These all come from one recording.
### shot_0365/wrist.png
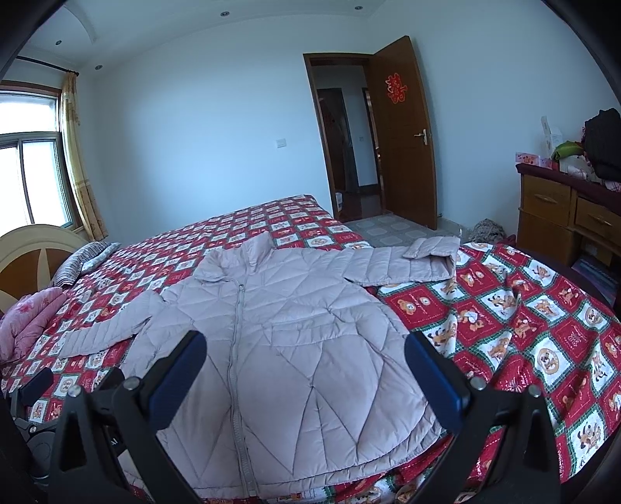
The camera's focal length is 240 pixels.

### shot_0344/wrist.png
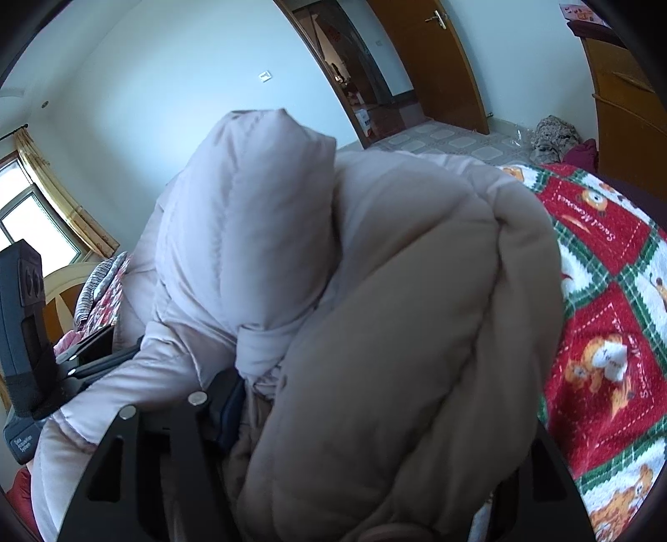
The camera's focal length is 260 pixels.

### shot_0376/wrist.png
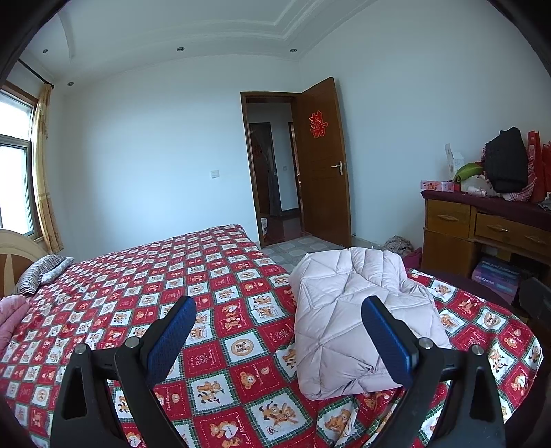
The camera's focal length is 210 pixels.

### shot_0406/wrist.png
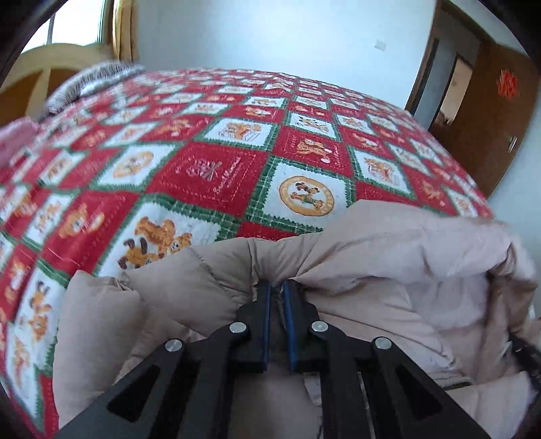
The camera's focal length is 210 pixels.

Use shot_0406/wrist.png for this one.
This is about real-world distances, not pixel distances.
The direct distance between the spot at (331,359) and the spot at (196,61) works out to 2.18 meters.
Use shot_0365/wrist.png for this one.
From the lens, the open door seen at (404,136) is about 2.12 meters away.
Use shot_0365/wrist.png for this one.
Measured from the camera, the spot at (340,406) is 0.23 meters away.
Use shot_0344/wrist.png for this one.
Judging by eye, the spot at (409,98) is 2.97 meters from the camera.
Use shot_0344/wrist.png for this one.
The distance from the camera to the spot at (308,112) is 1.88 meters.
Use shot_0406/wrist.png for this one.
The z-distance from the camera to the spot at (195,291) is 0.10 meters.
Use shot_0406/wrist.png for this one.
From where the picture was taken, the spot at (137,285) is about 0.09 meters away.
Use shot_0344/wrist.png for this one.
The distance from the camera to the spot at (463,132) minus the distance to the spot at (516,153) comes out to 0.53 meters.
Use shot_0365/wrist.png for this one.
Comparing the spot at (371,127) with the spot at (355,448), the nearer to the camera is the spot at (355,448).
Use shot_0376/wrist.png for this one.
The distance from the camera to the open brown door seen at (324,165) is 2.49 meters.
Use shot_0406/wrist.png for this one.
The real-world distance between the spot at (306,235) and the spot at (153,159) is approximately 0.18 meters.
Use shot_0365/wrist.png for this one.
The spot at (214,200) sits 2.34 meters from the camera.
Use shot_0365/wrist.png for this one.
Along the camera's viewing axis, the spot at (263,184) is 2.40 meters out.
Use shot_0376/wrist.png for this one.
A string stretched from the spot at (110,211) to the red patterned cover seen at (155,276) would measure 1.84 meters.
